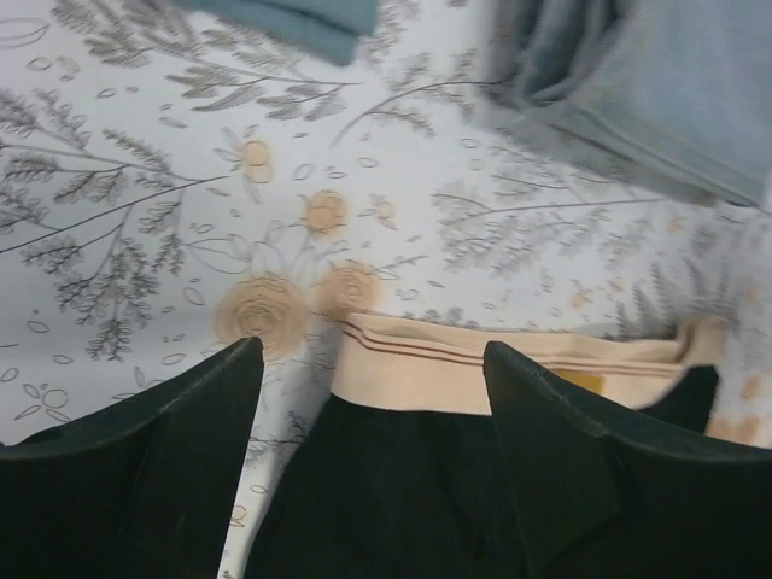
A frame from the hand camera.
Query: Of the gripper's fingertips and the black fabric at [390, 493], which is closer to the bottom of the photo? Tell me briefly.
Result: The black fabric at [390, 493] is nearer the bottom of the photo than the gripper's fingertips.
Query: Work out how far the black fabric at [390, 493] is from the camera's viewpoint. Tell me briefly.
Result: 0.232 m.
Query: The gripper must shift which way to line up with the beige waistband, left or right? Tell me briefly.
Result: I'm going with right.
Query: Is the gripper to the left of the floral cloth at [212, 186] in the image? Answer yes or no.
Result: No
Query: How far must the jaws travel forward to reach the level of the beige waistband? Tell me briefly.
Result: About 0.039 m.
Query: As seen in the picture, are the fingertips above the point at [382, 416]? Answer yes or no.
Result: Yes.
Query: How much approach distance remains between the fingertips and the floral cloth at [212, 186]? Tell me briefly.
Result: Estimated 0.075 m.
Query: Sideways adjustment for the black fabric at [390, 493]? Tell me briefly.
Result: My estimate is 0.008 m right.
